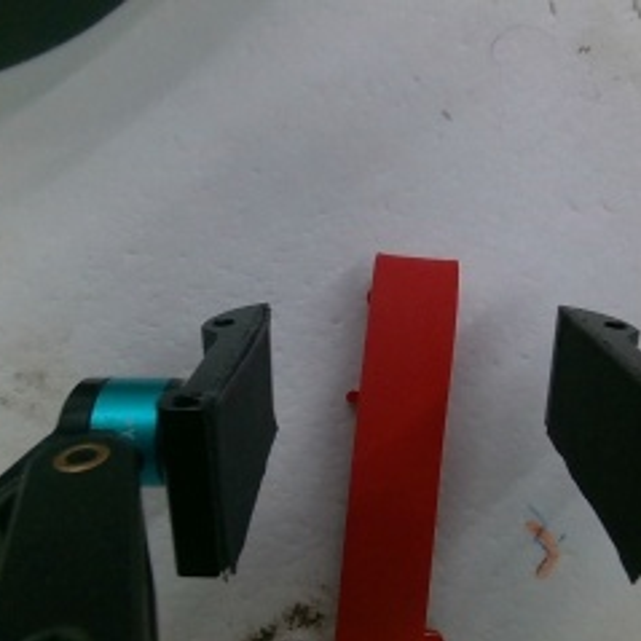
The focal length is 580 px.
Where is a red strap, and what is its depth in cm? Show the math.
Pixel: (414, 301)
Opposite edges: (356, 448), (442, 452)
Span in pixels = sqrt((442 - 356)^2 + (452 - 448)^2) = 86 px
Physical span: about 1.6 cm
Distance from the camera = focal length * physical span / span in pixels = 580 * 1.6 / 86 = 10.8 cm
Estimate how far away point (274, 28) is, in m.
0.134
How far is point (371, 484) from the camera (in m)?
0.110
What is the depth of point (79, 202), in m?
0.125
